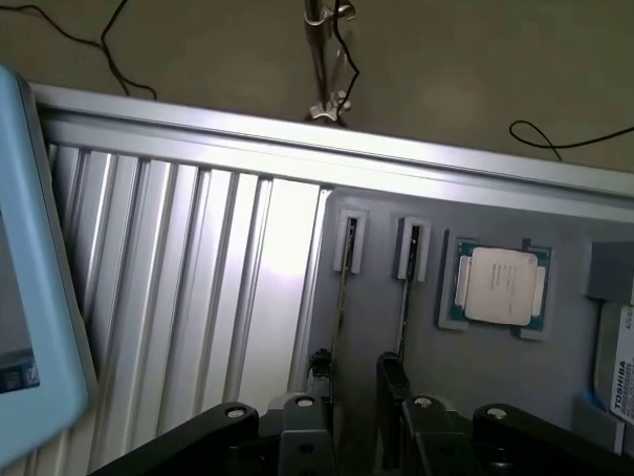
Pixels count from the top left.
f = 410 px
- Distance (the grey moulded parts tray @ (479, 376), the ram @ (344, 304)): 0.091 meters.
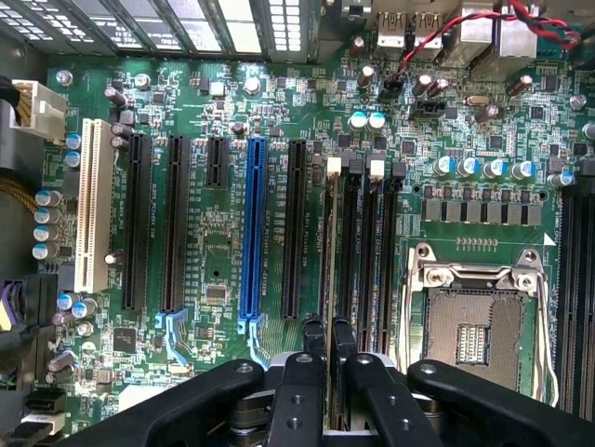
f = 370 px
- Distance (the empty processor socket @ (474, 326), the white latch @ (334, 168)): 0.110 meters.
